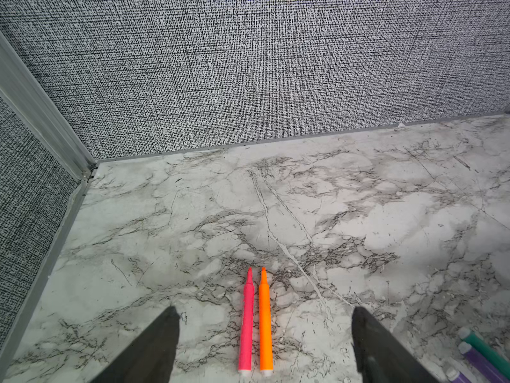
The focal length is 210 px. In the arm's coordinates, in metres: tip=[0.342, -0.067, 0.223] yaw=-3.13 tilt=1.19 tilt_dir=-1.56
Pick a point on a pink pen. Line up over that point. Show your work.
Pink pen: at (244, 369)
Going straight down, the gripper lands at: (263, 367)
Gap right in the picture ≈ -0.022 m
Gap up in the picture ≈ -0.002 m
Picture right, in the arm's axes = (cos(yaw), sin(yaw)) = (cos(-3.13), sin(-3.13)) = (-1.000, -0.012)
Picture up, in the arm's axes = (-sin(yaw), cos(yaw)) = (0.012, -1.000)
Move = gap right × picture right + gap up × picture up = -0.022 × (-1.000, -0.012) + (-0.002) × (0.012, -1.000) = (0.022, 0.002) m
Target = tip + move = (0.342, -0.067) + (0.022, 0.002) = (0.364, -0.065) m
Distance to move = √(0.022² + 0.002²) = 0.022 m
Already lined up (within 0.02 m)? 0.022 ≥ 0.02, so no
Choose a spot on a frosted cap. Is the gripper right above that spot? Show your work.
Frosted cap: at (465, 347)
Going straight down, the gripper lands at: (263, 367)
Gap right in the picture ≈ 0.252 m
Gap up in the picture ≈ 0.018 m
Picture right, in the arm's axes = (cos(yaw), sin(yaw)) = (cos(-3.13), sin(-3.13)) = (-1.000, -0.012)
Picture up, in the arm's axes = (-sin(yaw), cos(yaw)) = (0.012, -1.000)
Move = gap right × picture right + gap up × picture up = 0.252 × (-1.000, -0.012) + 0.018 × (0.012, -1.000) = (-0.252, -0.021) m
Target = tip + move = (0.342, -0.067) + (-0.252, -0.021) = (0.090, -0.088) m
Distance to move = √((-0.252)² + (-0.021)²) = 0.253 m
Lined up (within 0.02 m)? 0.253 ≥ 0.02, so no
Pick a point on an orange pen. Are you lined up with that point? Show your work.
Orange pen: at (263, 289)
Going straight down, the gripper lands at: (263, 367)
Gap right in the picture ≈ 0.001 m
Gap up in the picture ≈ 0.083 m
Picture right, in the arm's axes = (cos(yaw), sin(yaw)) = (cos(-3.13), sin(-3.13)) = (-1.000, -0.012)
Picture up, in the arm's axes = (-sin(yaw), cos(yaw)) = (0.012, -1.000)
Move = gap right × picture right + gap up × picture up = 0.001 × (-1.000, -0.012) + 0.083 × (0.012, -1.000) = (0.000, -0.083) m
Target = tip + move = (0.342, -0.067) + (0.000, -0.083) = (0.342, -0.150) m
Distance to move = √(0.000² + (-0.083)²) = 0.083 m
Lined up (within 0.02 m)? 0.083 ≥ 0.02, so no
